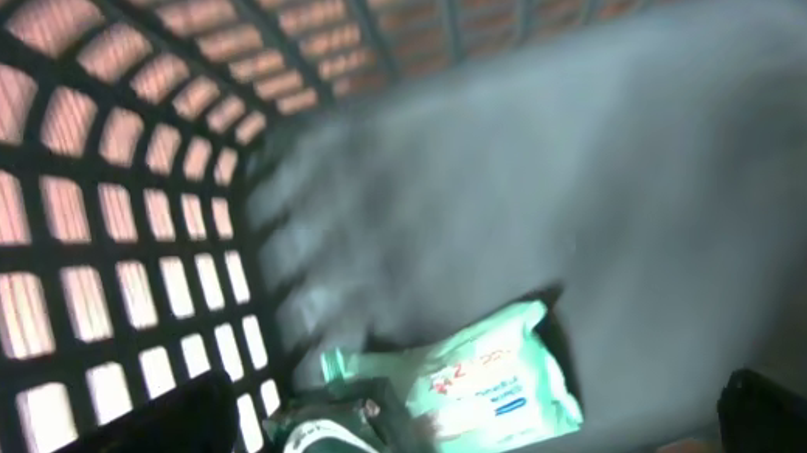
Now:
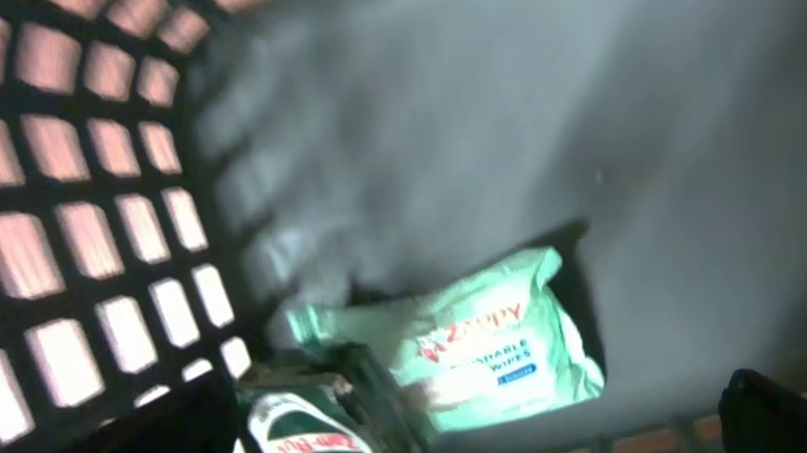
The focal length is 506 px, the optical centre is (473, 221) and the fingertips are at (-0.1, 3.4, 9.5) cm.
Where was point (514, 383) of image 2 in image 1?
[509, 414]
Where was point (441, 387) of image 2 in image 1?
[446, 420]
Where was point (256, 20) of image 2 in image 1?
[305, 121]
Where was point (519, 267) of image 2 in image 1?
[512, 316]
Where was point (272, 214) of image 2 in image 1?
[303, 276]
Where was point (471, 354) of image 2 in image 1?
[473, 388]
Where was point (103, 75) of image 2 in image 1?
[191, 161]
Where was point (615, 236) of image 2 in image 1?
[587, 295]
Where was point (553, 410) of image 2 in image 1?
[540, 441]
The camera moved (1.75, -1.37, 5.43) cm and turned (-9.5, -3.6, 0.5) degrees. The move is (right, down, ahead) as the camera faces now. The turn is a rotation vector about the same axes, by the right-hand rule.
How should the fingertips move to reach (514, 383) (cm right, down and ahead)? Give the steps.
Match in image 1: (509, 414)
Lens distortion: small
Corrected for the turn = (509, 414) rotated by (9.5, 3.6, -0.5) degrees = (540, 323)
Parallax in y = 323 − 383 = -60 px
Pixels from centre = 323 − 221 = 102 px
Depth = (focal length × move down − pixels from centre × move ahead) / parallax = (506 × (-1.37) − 102 × 5.43) / (-60) = (-693.22 − 553.86) / (-60) = -1247.08 / (-60) = 20.8 cm
Right of the camera = (x − centre x) × depth / focal length = (514 − 473) × 20.8 / 506 = 1.7 cm
Down from the camera = (y − centre y) × depth / focal length = (383 − 221) × 20.8 / 506 = 6.7 cm
From the fingertips = (right, down, depth) − fingertips = (1.7, 6.7, 20.8) − (-0.1, 3.4, 9.5) = (1.8, 3.3, 11.3) cm
Would the fingertips close on that exact spot? no
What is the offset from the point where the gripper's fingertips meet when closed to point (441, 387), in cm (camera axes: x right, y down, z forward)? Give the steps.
Match in image 1: (446, 420)
Lens distortion: small
Corrected for the turn = (446, 420) rotated by (9.5, 3.6, -0.5) degrees = (480, 328)
Parallax in y = 328 − 387 = -59 px
Pixels from centre = 328 − 221 = 107 px
Depth = (focal length × move down − pixels from centre × move ahead) / parallax = (506 × (-1.37) − 107 × 5.43) / (-59) = (-693.22 − 581.01) / (-59) = -1274.23 / (-59) = 21.6 cm
Right of the camera = (x − centre x) × depth / focal length = (441 − 473) × 21.6 / 506 = -1.4 cm
Down from the camera = (y − centre y) × depth / focal length = (387 − 221) × 21.6 / 506 = 7.1 cm
From the fingertips = (right, down, depth) − fingertips = (-1.4, 7.1, 21.6) − (-0.1, 3.4, 9.5) = (-1.3, 3.7, 12.1) cm
Would the fingertips close on that exact spot? no
